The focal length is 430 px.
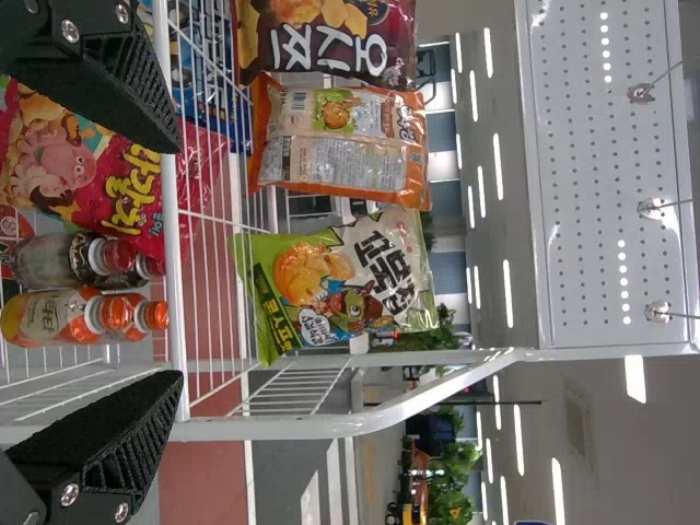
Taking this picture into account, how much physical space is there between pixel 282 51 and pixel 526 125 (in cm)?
31.8

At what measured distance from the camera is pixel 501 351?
1.811 feet

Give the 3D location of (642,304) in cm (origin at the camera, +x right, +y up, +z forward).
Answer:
(36.2, -5.6, 53.7)

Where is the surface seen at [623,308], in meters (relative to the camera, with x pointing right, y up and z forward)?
(0.340, -0.062, 0.540)

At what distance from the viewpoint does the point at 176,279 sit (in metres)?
0.352

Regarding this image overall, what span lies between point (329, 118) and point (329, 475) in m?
4.681

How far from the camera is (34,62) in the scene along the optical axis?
0.345 feet

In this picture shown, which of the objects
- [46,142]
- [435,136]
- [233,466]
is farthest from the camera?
[435,136]

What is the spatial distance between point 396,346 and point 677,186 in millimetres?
7572

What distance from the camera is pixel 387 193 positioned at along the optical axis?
53.0 centimetres

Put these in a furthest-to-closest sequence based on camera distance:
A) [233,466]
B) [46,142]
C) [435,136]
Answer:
[435,136] > [233,466] > [46,142]

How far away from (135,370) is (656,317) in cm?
70.1

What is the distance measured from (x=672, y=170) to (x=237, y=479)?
2647 millimetres

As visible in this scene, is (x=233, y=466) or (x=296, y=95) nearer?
(x=296, y=95)

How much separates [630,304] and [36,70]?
2.021 ft

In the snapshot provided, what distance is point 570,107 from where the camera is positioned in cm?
54.5

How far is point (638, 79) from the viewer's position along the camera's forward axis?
53.6cm

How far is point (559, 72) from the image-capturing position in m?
0.546

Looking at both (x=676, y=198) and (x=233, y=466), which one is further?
(x=233, y=466)

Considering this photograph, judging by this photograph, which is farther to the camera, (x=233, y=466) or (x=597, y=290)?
(x=233, y=466)

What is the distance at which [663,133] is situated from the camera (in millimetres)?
533

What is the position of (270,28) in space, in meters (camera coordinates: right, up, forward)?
(-0.098, 0.270, 0.499)

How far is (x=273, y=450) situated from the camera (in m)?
3.078
